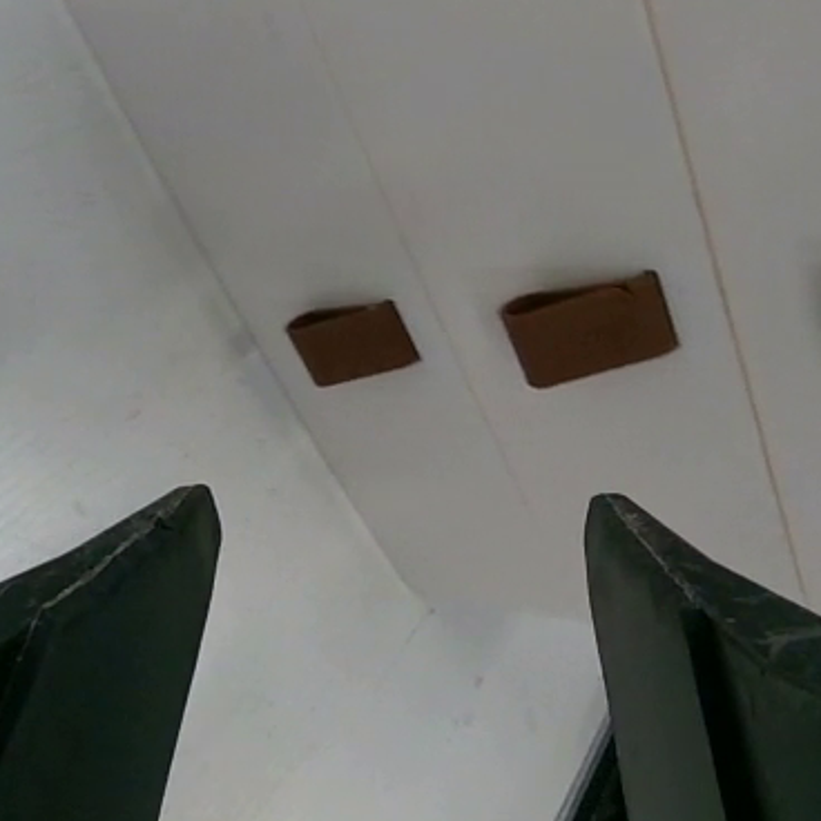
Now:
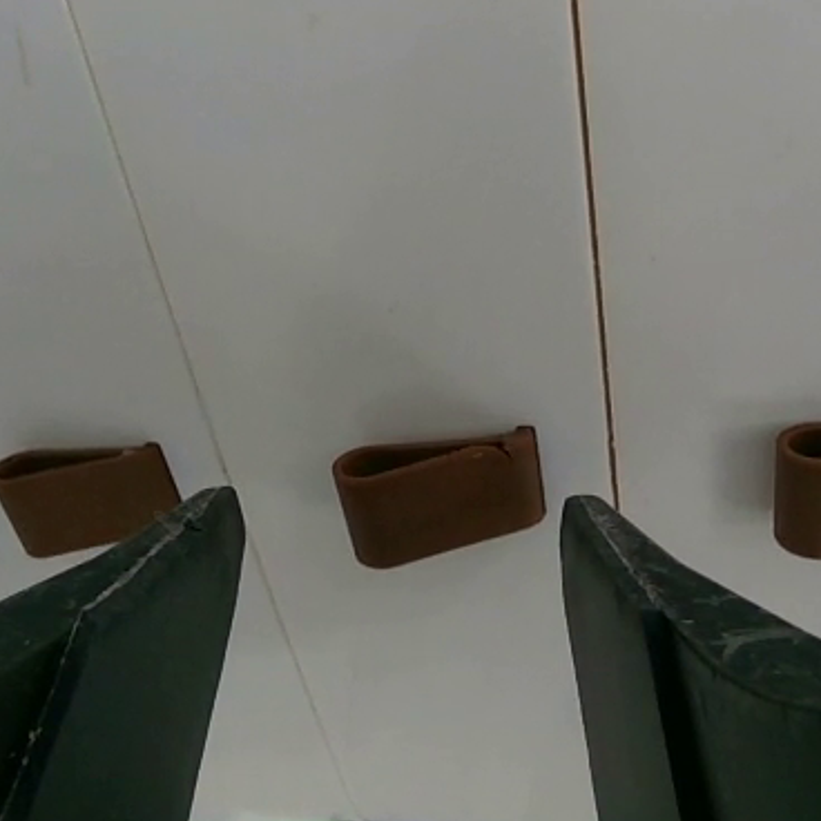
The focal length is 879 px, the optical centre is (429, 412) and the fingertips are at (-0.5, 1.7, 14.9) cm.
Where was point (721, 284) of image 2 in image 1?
[783, 136]
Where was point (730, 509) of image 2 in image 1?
out of view
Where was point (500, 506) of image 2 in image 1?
[633, 336]
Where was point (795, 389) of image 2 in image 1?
out of view
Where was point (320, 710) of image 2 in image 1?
[532, 512]
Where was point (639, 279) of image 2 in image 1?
[715, 138]
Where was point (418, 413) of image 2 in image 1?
[565, 264]
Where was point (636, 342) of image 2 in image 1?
[723, 193]
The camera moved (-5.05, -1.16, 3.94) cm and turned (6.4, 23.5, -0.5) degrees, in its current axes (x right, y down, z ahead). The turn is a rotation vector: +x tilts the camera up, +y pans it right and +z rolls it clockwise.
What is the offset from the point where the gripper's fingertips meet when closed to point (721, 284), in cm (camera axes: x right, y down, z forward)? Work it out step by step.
Match in image 1: (783, 136)
Lens distortion: small
Without the rotation = (783, 136) rotated by (-6.4, -23.5, 0.5) degrees = (402, 259)
Disparity in x = 402 - 721 = -319 px
Pixels from centre = 402 - 429 = -27 px
Depth = (focal length * move right - pixels from centre * move ahead) / disparity = (879 * (-5.05) - (-27) * 3.94) / (-319) = (-4438.95 - (-106.38)) / (-319) = -4332.57 / (-319) = 13.6 cm
Right of the camera = (x - centre x) * depth / focal length = (721 - 429) * 13.6 / 879 = 4.5 cm
Down from the camera = (y - centre y) * depth / focal length = (284 - 412) * 13.6 / 879 = -2.0 cm
From the fingertips = (right, down, depth) - fingertips = (4.5, -2.0, 13.6) - (-0.5, 1.7, 14.9) = (5.0, -3.7, -1.3) cm
Between the fingers? no
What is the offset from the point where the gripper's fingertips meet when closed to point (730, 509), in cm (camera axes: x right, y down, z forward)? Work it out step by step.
Match in image 1: out of view, so can't triangulate
Estimated depth ~ 15.9 cm
Right of the camera = (x - centre x) * depth / focal length = (730 - 429) * 15.9 / 879 = 5.4 cm
Down from the camera = (y - centre y) * depth / focal length = (509 - 412) * 15.9 / 879 = 1.8 cm
From the fingertips = (right, down, depth) - fingertips = (5.4, 1.8, 15.9) - (-0.5, 1.7, 14.9) = (5.9, 0.1, 1.0) cm
Between the fingers? no
